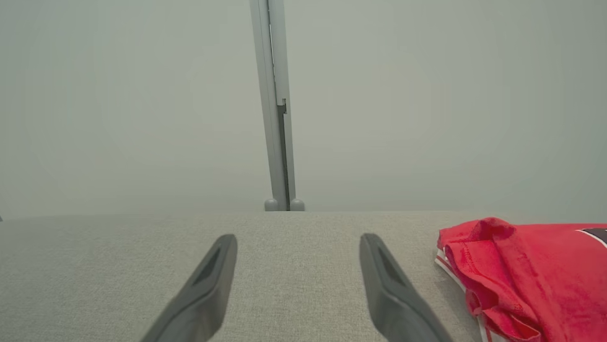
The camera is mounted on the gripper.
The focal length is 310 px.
Q: distance between the point at <141, 91> and the point at <548, 127>? -> The real-world distance between the point at <141, 91> and the point at <548, 127> is approximately 0.970 meters.
Camera-to-point at <38, 144> range? -> The camera depth at the point at <38, 144> is 0.850 meters.
If I'm looking through this camera, how far away is the point at <12, 63>? -> Along the camera's viewing axis, the point at <12, 63> is 0.773 meters out.
The point at <440, 305> closer than the point at <141, 91>? -> yes
Estimate the camera's range to the point at <197, 62>. -> From the lens, the point at <197, 62> is about 0.746 meters away.
The point at <215, 98> is how far from the camera? -> The camera sees the point at <215, 98> at a depth of 0.773 meters.
What's the length of the vector from the point at <12, 63> to the point at <38, 144>? -> The direct distance between the point at <12, 63> and the point at <38, 144> works out to 0.215 meters.
